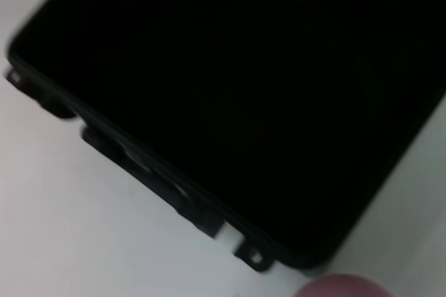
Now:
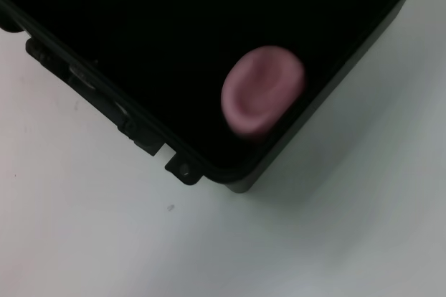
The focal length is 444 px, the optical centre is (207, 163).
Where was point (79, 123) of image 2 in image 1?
[135, 207]
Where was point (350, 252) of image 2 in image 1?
out of view
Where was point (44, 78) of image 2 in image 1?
[99, 164]
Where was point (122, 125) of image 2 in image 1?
[182, 207]
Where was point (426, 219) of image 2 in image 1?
out of view
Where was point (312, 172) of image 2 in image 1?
[397, 250]
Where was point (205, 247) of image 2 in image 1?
out of view
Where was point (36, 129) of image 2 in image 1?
[92, 216]
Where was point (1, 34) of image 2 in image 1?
[58, 124]
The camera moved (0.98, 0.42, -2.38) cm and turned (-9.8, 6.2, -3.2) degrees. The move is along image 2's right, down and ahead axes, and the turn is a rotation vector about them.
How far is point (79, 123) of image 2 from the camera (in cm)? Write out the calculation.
Match in image 1: (135, 207)
Lens distortion: small
Corrected for the turn = (135, 207) rotated by (9.8, -6.2, 3.2) degrees = (84, 125)
Disparity in x = 84 - 79 = 5 px, too small to triangulate
Depth by eye ~ 36.5 cm
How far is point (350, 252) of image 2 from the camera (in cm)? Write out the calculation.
Match in image 1: out of view, so can't triangulate
Depth by eye ~ 30.3 cm
